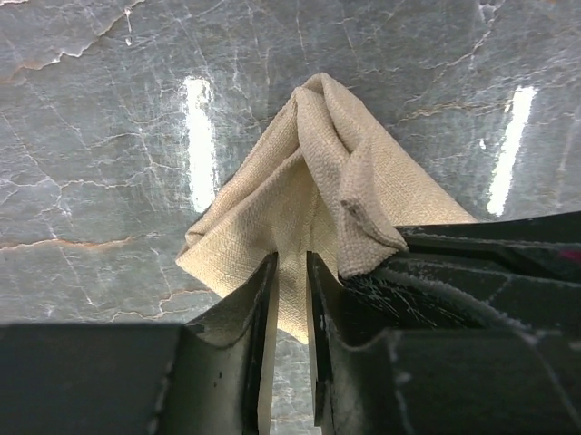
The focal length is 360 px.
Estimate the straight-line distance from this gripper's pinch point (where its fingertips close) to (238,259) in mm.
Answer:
24

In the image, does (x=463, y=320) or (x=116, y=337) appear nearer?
(x=116, y=337)

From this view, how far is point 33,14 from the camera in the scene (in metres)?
0.123

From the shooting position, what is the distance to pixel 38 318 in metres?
0.172

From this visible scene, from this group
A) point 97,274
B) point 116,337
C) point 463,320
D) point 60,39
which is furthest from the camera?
point 97,274

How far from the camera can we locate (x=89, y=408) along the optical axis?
0.029m

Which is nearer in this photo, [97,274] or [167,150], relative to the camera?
[167,150]

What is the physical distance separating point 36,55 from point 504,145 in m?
0.185

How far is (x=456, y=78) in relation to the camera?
136 millimetres

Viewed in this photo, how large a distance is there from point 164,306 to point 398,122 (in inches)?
5.35

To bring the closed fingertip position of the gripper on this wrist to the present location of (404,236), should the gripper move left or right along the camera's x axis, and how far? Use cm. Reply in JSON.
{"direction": "right", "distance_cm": 2.7}

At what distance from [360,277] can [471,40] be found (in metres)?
0.107

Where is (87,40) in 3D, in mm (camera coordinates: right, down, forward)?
(-75, -65, 127)

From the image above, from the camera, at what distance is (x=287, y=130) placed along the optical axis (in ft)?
0.420

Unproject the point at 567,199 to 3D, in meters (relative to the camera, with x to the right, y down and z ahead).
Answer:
(0.122, -0.009, 0.157)

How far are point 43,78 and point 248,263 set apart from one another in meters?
0.103

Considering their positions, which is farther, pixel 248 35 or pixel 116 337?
pixel 248 35

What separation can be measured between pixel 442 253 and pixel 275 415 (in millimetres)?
173

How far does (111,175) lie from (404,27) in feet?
0.421

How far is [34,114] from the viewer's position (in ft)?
0.446

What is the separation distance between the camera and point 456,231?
7.3 cm

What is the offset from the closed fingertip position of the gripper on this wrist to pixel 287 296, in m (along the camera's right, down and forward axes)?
(-0.002, 0.014, 0.000)

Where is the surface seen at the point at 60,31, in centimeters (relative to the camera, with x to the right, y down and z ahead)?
(-8.4, -6.7, 12.5)

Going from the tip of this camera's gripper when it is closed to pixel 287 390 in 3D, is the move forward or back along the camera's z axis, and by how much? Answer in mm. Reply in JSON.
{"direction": "forward", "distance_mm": 46}

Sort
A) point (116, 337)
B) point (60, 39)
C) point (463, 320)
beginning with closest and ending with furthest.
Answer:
point (116, 337) → point (463, 320) → point (60, 39)

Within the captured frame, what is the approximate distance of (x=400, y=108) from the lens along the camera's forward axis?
0.459ft

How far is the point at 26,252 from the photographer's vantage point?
0.519 feet
